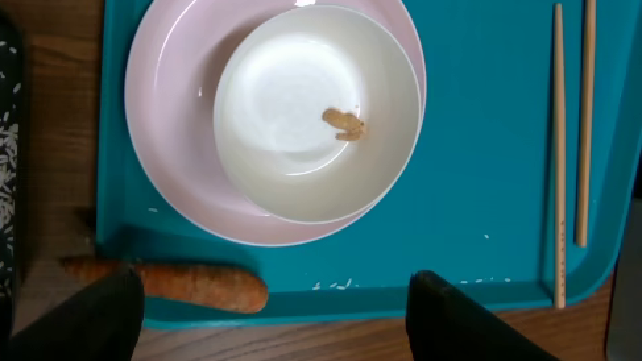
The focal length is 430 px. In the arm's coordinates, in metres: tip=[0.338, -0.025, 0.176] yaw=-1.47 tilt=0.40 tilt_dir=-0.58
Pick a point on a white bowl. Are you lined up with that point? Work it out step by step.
White bowl: at (321, 61)
Going straight down, the gripper lands at: (201, 150)
Offset right in the picture ≈ 0.076 m
Offset up in the picture ≈ 0.055 m
Picture right, in the arm's axes = (cos(yaw), sin(yaw)) = (cos(-1.47), sin(-1.47)) = (0.101, -0.995)
Picture up, in the arm's axes = (-sin(yaw), cos(yaw)) = (0.995, 0.101)
Move = offset right × picture right + offset up × picture up = 0.076 × (0.101, -0.995) + 0.055 × (0.995, 0.101) = (0.062, -0.070) m
New position = tip + move = (0.338, -0.025) + (0.062, -0.070) = (0.400, -0.095) m
Length of the move = √(0.062² + (-0.070)²) = 0.094 m
Lined up (within 0.02 m)? 0.094 ≥ 0.02, so no
